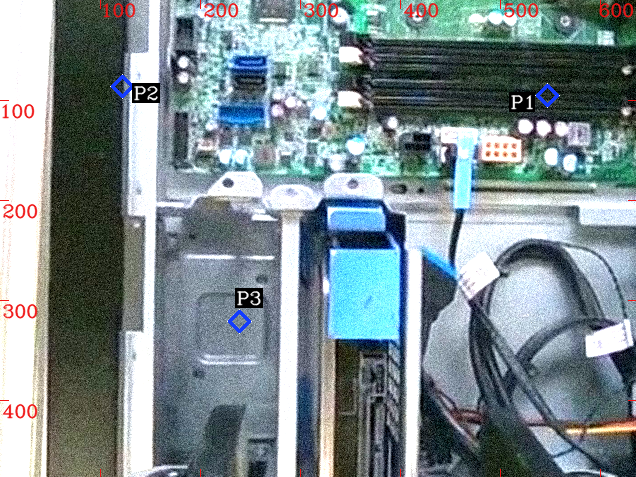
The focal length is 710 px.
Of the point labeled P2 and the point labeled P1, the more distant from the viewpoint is the point labeled P1.
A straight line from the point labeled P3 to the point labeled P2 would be 19.2 cm long.
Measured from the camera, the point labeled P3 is 36.2 cm away.
